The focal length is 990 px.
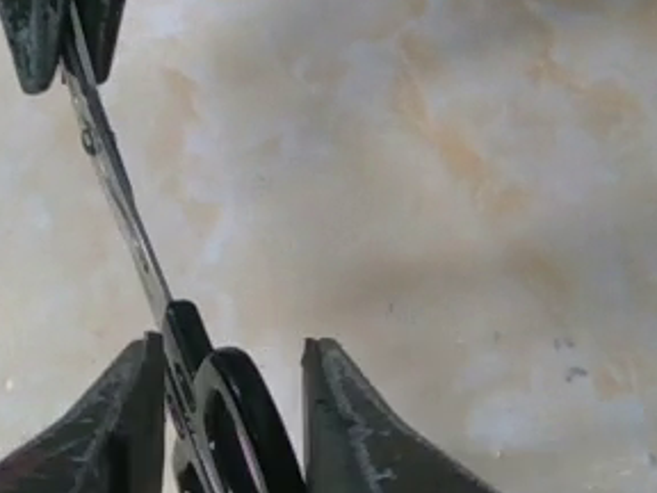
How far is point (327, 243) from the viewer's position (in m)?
0.248

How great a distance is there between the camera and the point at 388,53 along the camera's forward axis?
257 mm

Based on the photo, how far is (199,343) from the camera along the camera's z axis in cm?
17.0

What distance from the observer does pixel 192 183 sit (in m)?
0.269

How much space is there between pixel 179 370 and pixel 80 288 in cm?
11.4

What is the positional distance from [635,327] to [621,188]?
32mm

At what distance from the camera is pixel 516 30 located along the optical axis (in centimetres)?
24.5

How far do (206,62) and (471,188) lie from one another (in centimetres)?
8.9

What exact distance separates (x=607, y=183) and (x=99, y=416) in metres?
0.150

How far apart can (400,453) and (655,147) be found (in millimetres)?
147

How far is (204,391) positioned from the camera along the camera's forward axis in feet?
0.533

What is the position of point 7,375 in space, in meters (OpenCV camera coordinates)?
(-0.091, 0.036, 0.274)

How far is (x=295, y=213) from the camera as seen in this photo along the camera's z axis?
25.4 cm

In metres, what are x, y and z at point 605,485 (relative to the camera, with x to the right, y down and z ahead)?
(0.057, 0.049, 0.208)

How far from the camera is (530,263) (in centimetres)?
22.7

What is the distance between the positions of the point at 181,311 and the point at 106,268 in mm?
106

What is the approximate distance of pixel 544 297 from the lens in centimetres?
22.4

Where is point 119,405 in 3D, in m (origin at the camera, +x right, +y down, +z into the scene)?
(-0.024, 0.018, 0.110)
